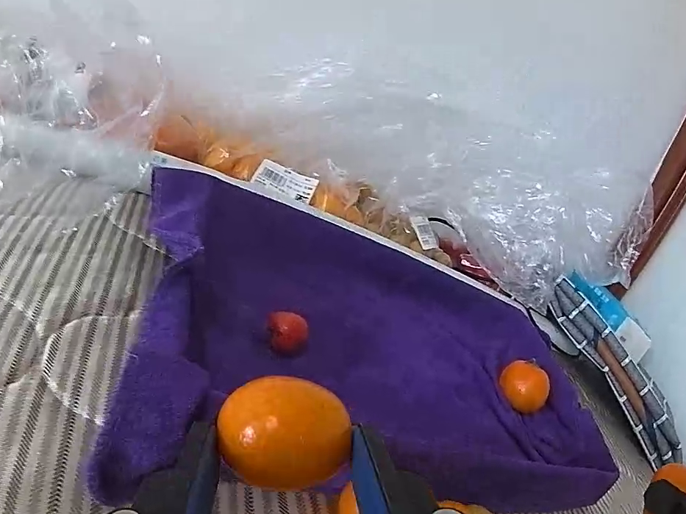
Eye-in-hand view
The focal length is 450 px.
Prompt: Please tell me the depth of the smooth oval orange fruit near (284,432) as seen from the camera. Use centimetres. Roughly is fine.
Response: 11

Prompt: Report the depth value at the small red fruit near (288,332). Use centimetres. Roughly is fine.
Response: 24

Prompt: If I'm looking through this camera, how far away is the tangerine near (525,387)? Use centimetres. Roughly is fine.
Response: 30

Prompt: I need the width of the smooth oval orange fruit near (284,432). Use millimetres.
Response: 35

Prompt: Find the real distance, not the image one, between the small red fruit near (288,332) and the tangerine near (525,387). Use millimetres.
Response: 195

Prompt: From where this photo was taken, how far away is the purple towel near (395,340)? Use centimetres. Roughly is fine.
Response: 32

